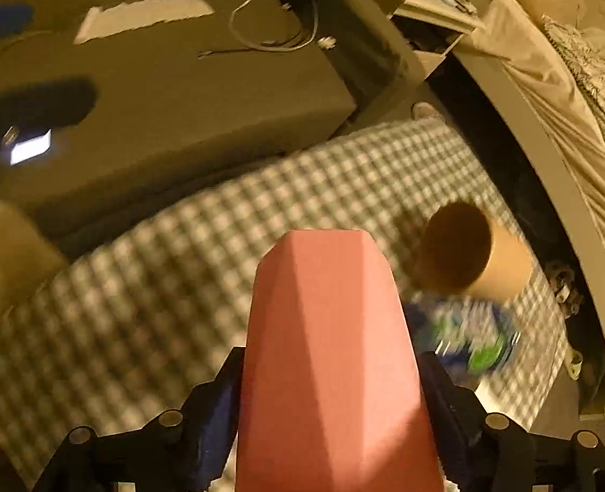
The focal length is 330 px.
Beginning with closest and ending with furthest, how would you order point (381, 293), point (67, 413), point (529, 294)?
1. point (381, 293)
2. point (67, 413)
3. point (529, 294)

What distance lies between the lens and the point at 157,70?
20.22 inches

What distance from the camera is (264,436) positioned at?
74mm

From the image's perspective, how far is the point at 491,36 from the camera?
93.1 centimetres

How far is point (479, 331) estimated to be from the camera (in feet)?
0.698

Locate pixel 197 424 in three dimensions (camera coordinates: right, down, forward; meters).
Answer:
(-0.027, 0.043, 0.069)

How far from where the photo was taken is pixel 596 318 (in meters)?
1.117

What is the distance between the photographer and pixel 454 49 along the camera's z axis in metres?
1.086

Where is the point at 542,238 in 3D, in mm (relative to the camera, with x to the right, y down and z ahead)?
(1119, -55, 1249)

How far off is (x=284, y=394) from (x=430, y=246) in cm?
25.3

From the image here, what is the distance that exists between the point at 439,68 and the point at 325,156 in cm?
150.0

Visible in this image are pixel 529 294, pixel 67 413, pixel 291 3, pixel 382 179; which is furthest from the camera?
pixel 291 3

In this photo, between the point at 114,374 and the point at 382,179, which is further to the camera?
the point at 382,179

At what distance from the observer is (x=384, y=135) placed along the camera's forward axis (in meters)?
0.338

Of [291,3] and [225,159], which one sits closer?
[225,159]

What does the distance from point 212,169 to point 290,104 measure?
0.635ft

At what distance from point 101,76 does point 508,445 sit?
27.48 inches

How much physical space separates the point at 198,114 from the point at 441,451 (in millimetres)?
571

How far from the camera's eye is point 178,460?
0.059m

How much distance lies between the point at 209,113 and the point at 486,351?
53.2 cm

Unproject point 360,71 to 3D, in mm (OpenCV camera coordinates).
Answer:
(118, -385, 644)

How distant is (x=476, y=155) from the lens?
128.3cm

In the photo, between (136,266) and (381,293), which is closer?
(381,293)
